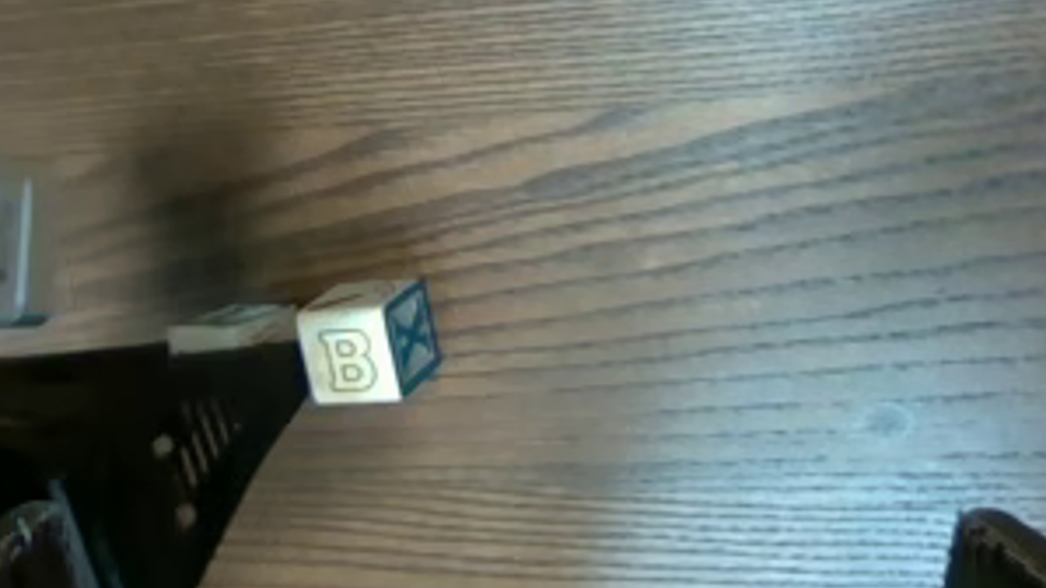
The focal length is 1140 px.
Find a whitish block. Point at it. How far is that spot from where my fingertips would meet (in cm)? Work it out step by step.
Where the fingertips would meet: at (501, 569), depth ≈ 9.5 cm
Whitish block: at (369, 320), depth ≈ 33.2 cm
Forward = object depth − fingertip depth = 33.2 − 9.5 = 23.7 cm
Right of the fingertips ≈ -3.9 cm
Down from the fingertips ≈ 1.4 cm
Total distance = √(forward² + right² + down²) = √(23.7² + (-3.9)² + 1.4²) = 24.1 cm
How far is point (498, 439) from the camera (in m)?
0.360
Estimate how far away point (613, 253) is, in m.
0.333
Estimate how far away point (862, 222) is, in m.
0.305
